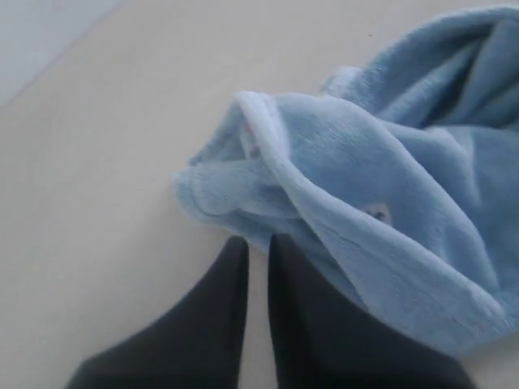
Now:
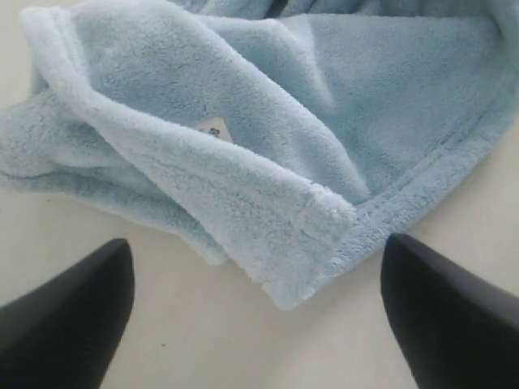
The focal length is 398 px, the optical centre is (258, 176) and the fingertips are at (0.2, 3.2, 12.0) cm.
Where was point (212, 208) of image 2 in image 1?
[374, 280]
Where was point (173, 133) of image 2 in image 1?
[362, 220]
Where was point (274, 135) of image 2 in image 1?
[429, 226]
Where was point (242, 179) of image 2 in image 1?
[410, 266]
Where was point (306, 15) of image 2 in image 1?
[470, 128]
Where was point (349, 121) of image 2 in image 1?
[491, 219]
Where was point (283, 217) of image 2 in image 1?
[437, 302]
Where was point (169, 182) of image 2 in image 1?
[341, 251]
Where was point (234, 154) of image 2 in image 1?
[409, 245]
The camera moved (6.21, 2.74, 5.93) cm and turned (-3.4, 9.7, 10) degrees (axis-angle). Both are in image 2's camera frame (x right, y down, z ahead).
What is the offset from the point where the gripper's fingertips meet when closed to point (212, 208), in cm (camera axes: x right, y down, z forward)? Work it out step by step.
Same point in image 1: (374, 280)
Lens distortion: small
Without the rotation = (374, 280) rotated by (3.4, -9.7, -10) degrees = (316, 237)
Parallax in x = 316 − 212 = 104 px
Pixels from centre = 316 − 258 = 58 px
Depth = (focal length × move right − pixels from centre × move ahead) ÷ parallax = (398 × 6.21 − 58 × 5.93) ÷ 104 = (2471.58 − 343.94) ÷ 104 = 2127.64 ÷ 104 = 20.5 cm
Right of the camera = (x − centre x) × depth ÷ focal length = (212 − 258) × 20.5 ÷ 398 = -2.4 cm
Down from the camera = (y − centre y) × depth ÷ focal length = (208 − 176) × 20.5 ÷ 398 = 1.6 cm
From the fingertips = (right, down, depth) − fingertips = (-2.4, 1.6, 20.5) − (0.2, 3.2, 12.0) = (-2.6, -1.6, 8.5) cm
Between the fingers? no
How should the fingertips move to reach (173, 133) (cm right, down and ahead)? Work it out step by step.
Same point in image 1: (362, 220)
Lens distortion: small
Without the rotation = (362, 220) rotated by (3.4, -9.7, -10) degrees = (296, 183)
Parallax in x = 296 − 173 = 123 px
Pixels from centre = 296 − 258 = 38 px
Depth = (focal length × move right − pixels from centre × move ahead) ÷ parallax = (398 × 6.21 − 38 × 5.93) ÷ 123 = (2471.58 − 225.34) ÷ 123 = 2246.24 ÷ 123 = 18.3 cm
Right of the camera = (x − centre x) × depth ÷ focal length = (173 − 258) × 18.3 ÷ 398 = -3.9 cm
Down from the camera = (y − centre y) × depth ÷ focal length = (133 − 176) × 18.3 ÷ 398 = -2.0 cm
From the fingertips = (right, down, depth) − fingertips = (-3.9, -2.0, 18.3) − (0.2, 3.2, 12.0) = (-4.1, -5.2, 6.3) cm
Between the fingers? no
